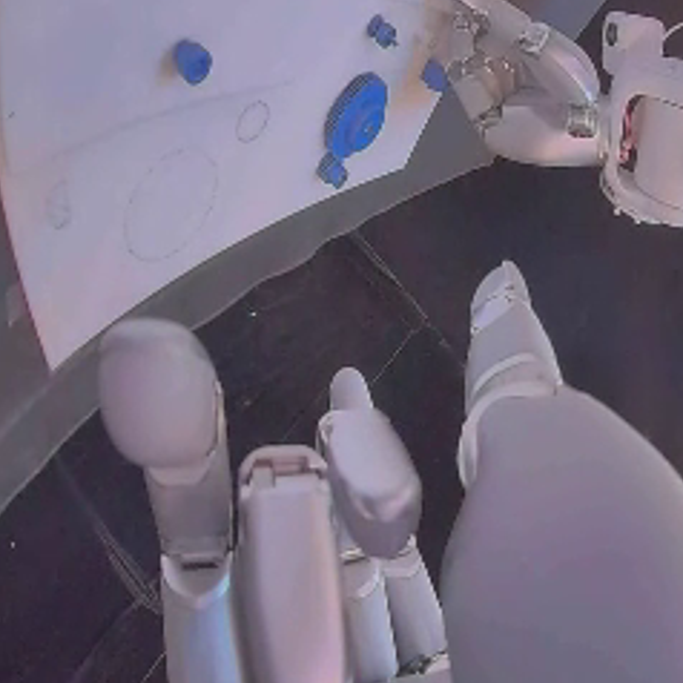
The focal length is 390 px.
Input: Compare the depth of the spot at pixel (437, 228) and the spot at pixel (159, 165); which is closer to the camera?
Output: the spot at pixel (159, 165)
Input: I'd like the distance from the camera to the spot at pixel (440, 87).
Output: 342 mm
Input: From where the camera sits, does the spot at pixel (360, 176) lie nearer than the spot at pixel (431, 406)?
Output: yes
